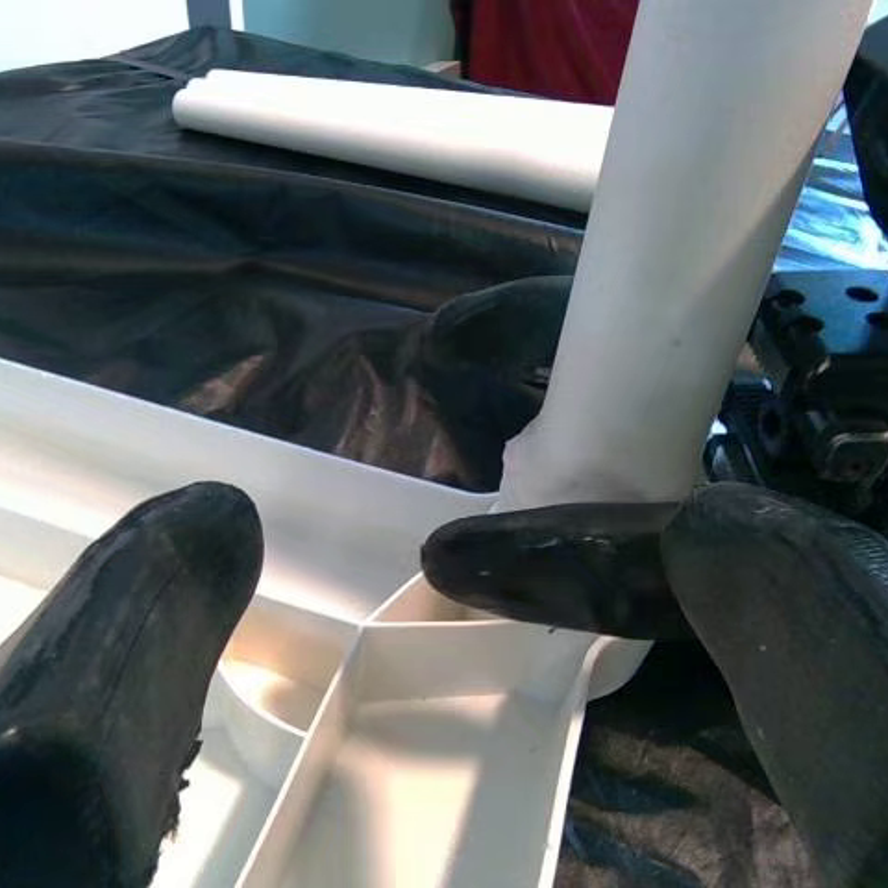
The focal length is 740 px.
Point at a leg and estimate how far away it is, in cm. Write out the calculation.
Pixel: (690, 278)
Edge pixels: (587, 228), (766, 281)
Size in the image = sqrt((766 - 587)^2 + (281 - 228)^2) = 187 px
Physical size: about 3.3 cm
Distance from the camera = focal length * physical size / size in the image = 740 * 3.3 / 187 = 13.1 cm
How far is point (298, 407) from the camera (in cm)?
26.0
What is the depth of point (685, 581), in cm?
9.6
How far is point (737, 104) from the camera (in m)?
0.11
